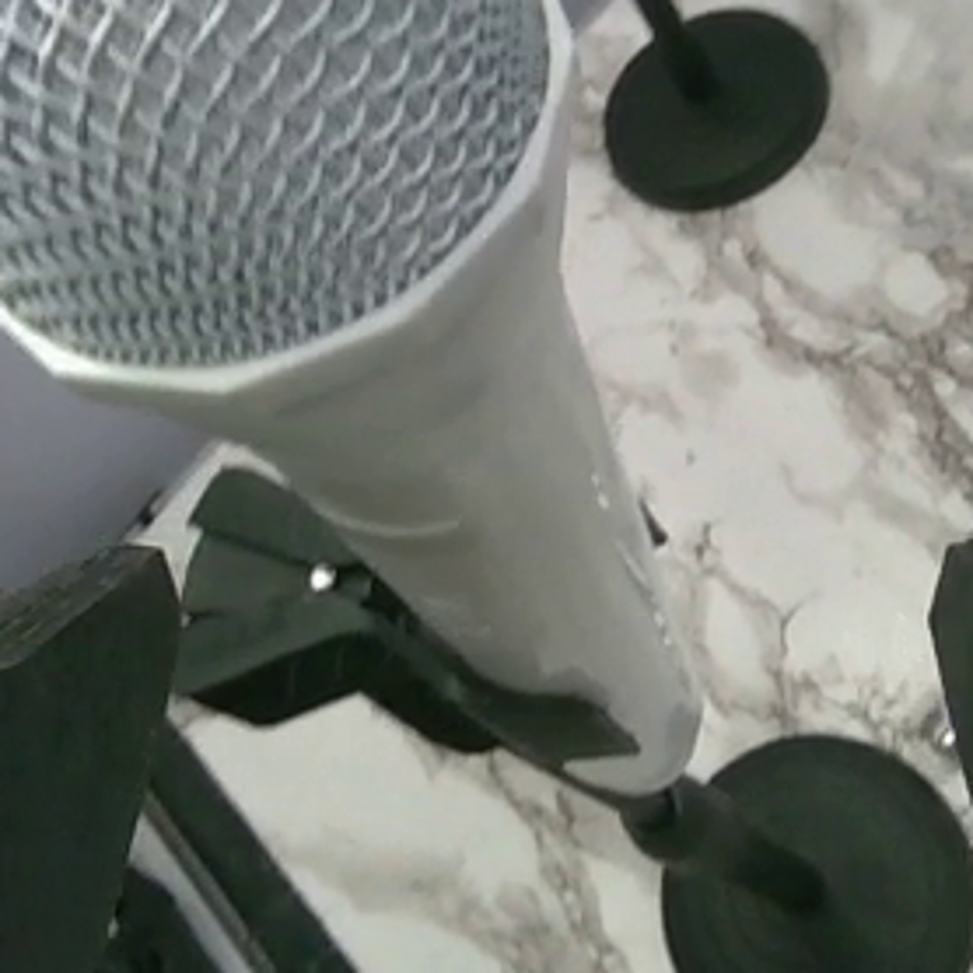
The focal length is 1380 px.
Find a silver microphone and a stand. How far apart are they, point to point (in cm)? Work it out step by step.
Silver microphone: pixel (183, 8), depth: about 7.7 cm
Stand: pixel (719, 103), depth: about 63.3 cm
Gap in the image plane: about 13.7 cm
Depth gap = 63.3 - 7.7 = 55.6 cm
Distance = sqrt(gap in the image plane^2 + depth gap^2) = sqrt(13.7^2 + 55.6^2) = 57.3 cm
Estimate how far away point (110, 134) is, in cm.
8.0
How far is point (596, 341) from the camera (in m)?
0.621
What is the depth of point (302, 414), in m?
0.103
